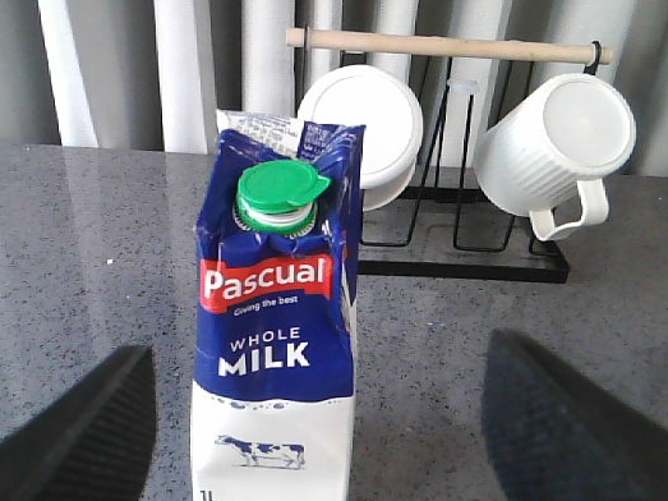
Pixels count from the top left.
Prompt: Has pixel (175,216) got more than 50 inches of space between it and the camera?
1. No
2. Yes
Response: 1. No

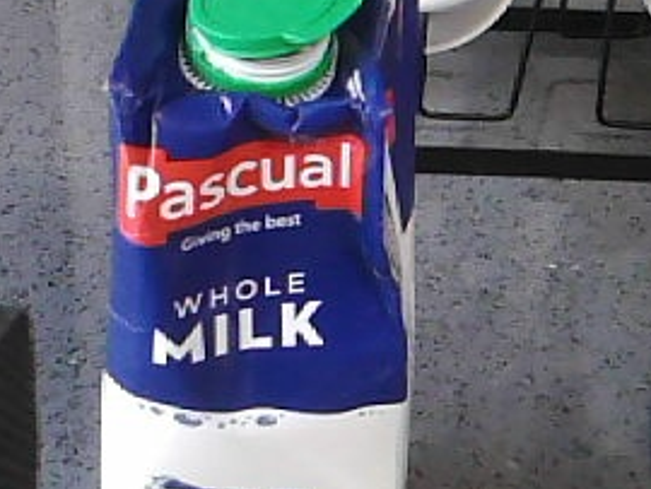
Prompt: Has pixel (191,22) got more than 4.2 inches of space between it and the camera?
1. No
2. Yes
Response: 2. Yes

